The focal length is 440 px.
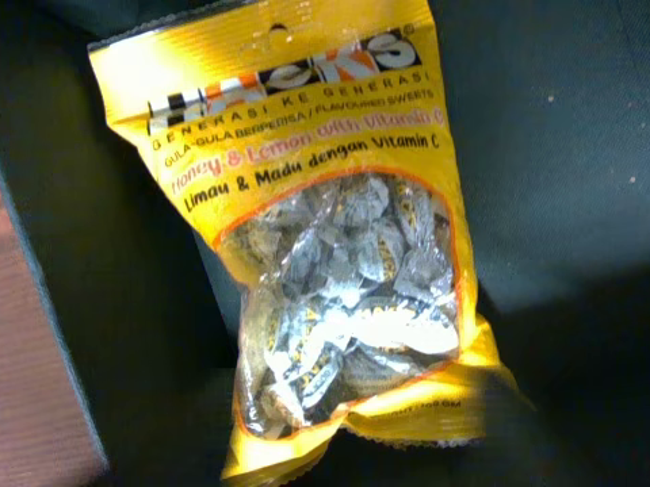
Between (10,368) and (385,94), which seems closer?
(385,94)

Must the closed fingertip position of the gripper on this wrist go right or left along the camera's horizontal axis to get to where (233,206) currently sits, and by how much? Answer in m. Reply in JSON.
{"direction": "left", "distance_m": 0.033}

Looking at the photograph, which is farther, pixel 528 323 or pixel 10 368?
pixel 10 368

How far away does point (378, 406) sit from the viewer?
0.117 m

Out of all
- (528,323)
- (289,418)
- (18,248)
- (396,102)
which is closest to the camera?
(289,418)

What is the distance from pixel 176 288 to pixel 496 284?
11.9 centimetres

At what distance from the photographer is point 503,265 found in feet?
0.528

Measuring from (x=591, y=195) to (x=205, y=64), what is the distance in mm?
144

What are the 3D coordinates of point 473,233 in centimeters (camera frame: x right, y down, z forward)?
(5.6, -0.4, 16.2)

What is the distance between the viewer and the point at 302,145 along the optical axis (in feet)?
0.439

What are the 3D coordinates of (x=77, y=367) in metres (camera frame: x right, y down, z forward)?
(-0.062, 0.031, 0.115)

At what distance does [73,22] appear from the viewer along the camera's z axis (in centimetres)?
15.1

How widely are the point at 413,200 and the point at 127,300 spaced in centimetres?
9.2

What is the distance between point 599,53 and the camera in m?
0.146

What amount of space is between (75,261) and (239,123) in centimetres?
6.2

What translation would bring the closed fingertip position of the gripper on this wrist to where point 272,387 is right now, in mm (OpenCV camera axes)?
(-20, 5, 26)

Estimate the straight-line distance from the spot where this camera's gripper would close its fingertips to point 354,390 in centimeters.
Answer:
2.6

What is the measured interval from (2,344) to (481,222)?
227 mm

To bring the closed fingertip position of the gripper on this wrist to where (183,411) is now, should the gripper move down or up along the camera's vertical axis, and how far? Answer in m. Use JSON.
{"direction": "down", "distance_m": 0.021}

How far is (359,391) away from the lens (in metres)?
0.120

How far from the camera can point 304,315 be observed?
125 mm

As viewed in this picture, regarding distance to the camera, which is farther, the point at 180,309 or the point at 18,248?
the point at 18,248

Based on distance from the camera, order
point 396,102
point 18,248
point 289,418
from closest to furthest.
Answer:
point 289,418 → point 396,102 → point 18,248

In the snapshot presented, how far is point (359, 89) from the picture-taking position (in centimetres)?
14.1

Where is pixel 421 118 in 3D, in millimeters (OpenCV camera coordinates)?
(31, -40, 137)

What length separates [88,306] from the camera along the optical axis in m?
0.124

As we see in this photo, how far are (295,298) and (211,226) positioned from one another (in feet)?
0.115
